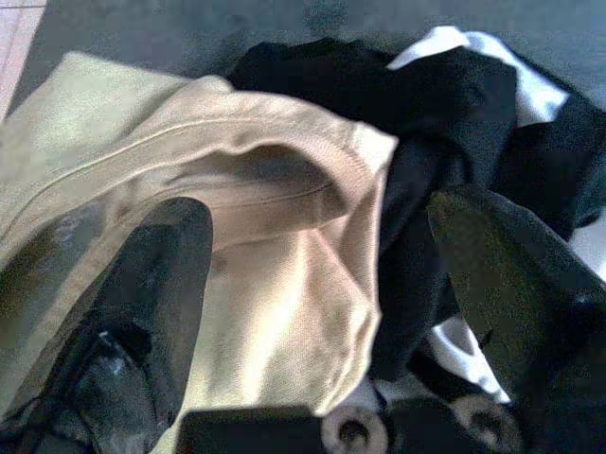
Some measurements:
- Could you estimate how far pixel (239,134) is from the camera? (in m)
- ~0.125 m
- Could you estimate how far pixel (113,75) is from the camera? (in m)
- ~0.145 m
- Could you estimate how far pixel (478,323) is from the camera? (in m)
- ~0.082 m
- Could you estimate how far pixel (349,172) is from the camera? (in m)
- ~0.130 m
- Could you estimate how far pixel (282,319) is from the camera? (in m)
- ~0.134 m
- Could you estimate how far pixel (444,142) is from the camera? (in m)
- ~0.147 m
